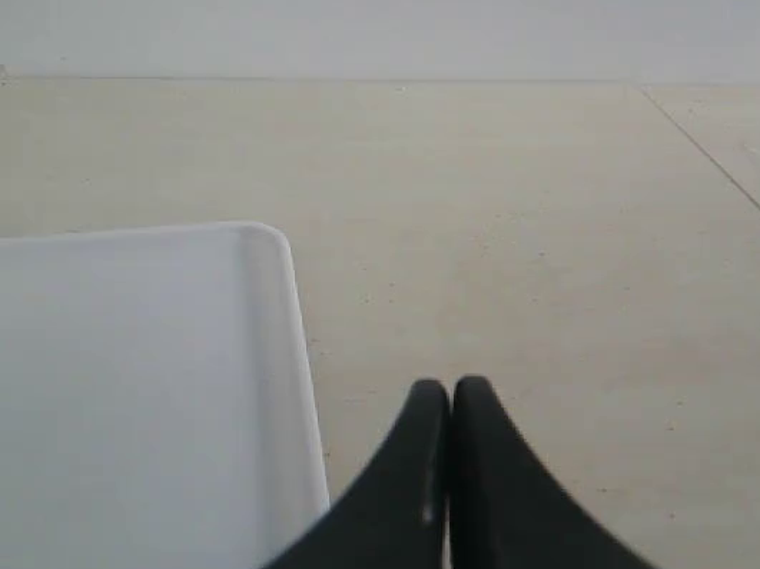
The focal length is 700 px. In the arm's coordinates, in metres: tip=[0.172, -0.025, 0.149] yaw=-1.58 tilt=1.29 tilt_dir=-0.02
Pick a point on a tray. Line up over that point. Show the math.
Tray: at (145, 401)
Where the gripper would land: below the image
Offset right in the image ≈ -0.133 m
Offset up in the image ≈ 0.149 m
Image right, in the arm's axes = (cos(yaw), sin(yaw)) = (cos(-1.58), sin(-1.58)) = (-0.009, -1.000)
Image up, in the arm's axes = (-sin(yaw), cos(yaw)) = (1.000, -0.009)
Move = offset right × image right + offset up × image up = -0.133 × (-0.009, -1.000) + 0.149 × (1.000, -0.009) = (0.150, 0.132) m
Target = tip + move = (0.172, -0.025) + (0.150, 0.132) = (0.322, 0.107) m
Distance to move = √(0.150² + 0.132²) = 0.200 m
Lined up to begin with (within 0.02 m)? 0.200 ≥ 0.02, so no
